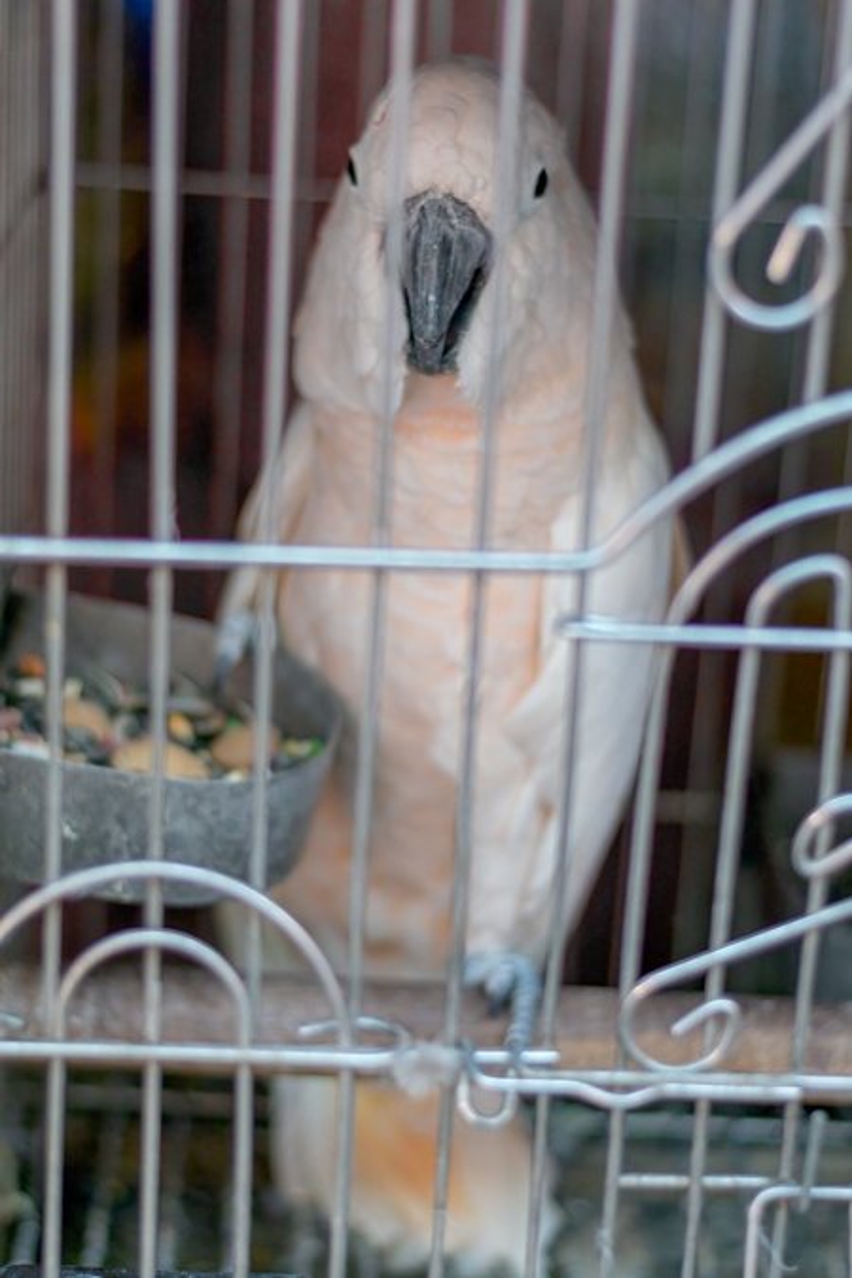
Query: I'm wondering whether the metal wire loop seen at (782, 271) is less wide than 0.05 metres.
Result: yes
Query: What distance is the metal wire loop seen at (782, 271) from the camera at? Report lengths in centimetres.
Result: 52.1
